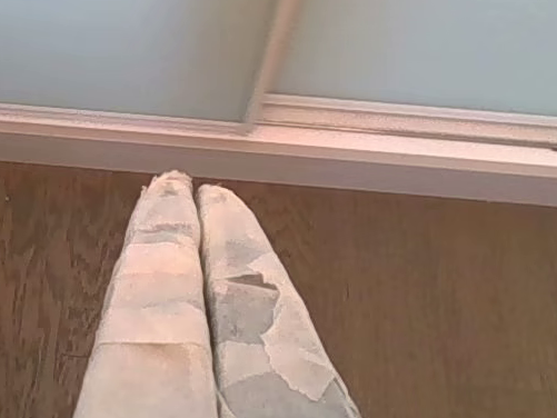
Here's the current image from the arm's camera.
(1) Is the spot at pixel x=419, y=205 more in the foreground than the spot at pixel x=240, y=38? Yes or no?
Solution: no
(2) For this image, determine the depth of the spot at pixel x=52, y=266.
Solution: about 748 millimeters
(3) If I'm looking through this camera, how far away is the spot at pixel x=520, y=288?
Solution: about 875 millimeters
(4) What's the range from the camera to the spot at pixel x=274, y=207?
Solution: about 843 millimeters
